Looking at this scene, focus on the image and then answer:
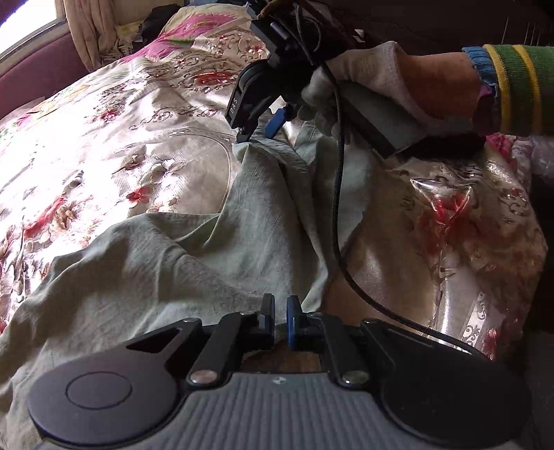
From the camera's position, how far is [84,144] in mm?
376

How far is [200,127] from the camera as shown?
0.383 metres

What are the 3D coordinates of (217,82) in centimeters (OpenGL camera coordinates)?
(-14.5, 37.3, -51.9)

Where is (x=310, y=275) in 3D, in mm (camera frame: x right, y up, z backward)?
(26, -30, -213)

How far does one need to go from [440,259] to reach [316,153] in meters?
0.193

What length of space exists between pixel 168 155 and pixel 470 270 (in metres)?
0.406

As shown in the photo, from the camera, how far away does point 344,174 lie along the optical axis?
288 millimetres

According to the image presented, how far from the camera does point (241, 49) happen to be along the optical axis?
0.585 meters

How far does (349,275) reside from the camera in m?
0.228

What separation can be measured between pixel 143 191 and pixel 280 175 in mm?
185

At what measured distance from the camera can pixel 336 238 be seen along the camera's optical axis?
23.8 cm

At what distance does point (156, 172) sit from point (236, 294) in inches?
9.08

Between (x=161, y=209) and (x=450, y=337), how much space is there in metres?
0.329

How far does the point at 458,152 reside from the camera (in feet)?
1.110

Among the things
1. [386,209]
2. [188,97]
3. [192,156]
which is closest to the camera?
[386,209]

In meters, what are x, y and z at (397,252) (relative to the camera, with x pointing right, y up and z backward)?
(0.123, -0.014, -0.247)

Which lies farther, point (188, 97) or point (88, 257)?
point (188, 97)

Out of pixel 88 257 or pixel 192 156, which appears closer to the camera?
pixel 88 257

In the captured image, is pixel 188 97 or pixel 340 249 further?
pixel 188 97

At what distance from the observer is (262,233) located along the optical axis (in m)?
0.215

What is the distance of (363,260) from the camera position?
0.774ft

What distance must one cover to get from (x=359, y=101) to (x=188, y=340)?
0.587ft

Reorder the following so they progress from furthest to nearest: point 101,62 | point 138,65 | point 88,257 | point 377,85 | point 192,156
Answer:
point 101,62 > point 138,65 > point 192,156 > point 88,257 > point 377,85
